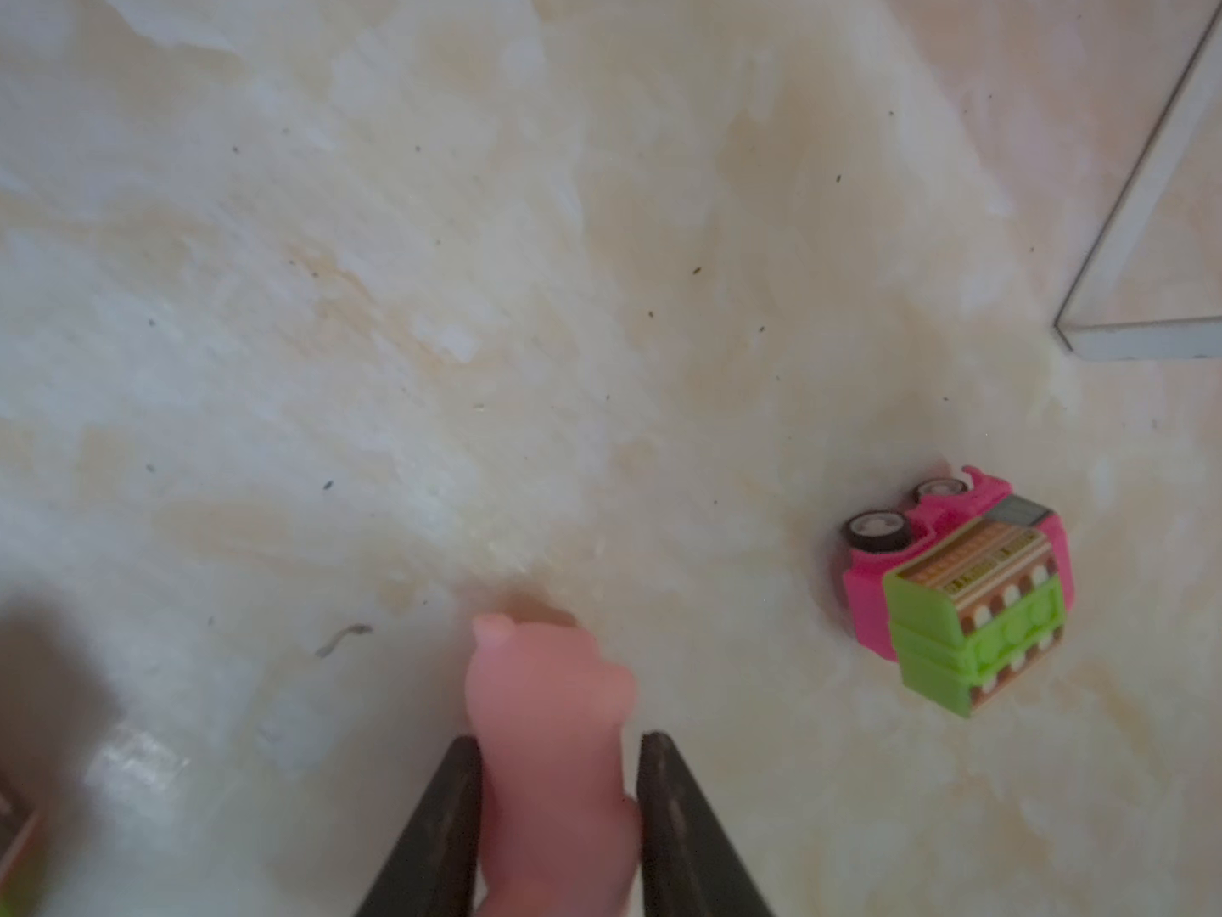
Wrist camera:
Work out the camera-relative left/right, up/down and forward/back move that takes the pink vehicle at column 961, row 593 to the spot where the pink pig at column 547, row 699 is.
A) 75 mm left, 11 mm down, 18 mm back
B) 75 mm right, 11 mm down, 18 mm back
A)
To get the pink car to the pink pig, which way does it have to go in the frame: down or up?
A) up
B) down
B)
In comparison with the pink car, is the pink pig positioned left or right in the photo?
A) right
B) left
B)
Is the pink vehicle narrow enough for the robot's fingers, which open to 70 mm?
A) No
B) Yes
B)
